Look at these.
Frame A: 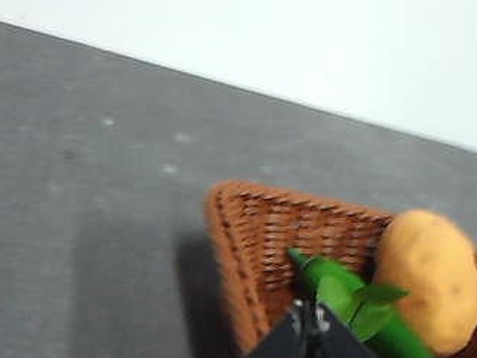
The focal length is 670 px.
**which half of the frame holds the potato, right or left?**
Right

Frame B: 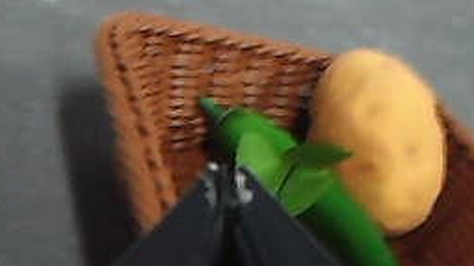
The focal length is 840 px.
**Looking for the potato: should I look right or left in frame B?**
Right

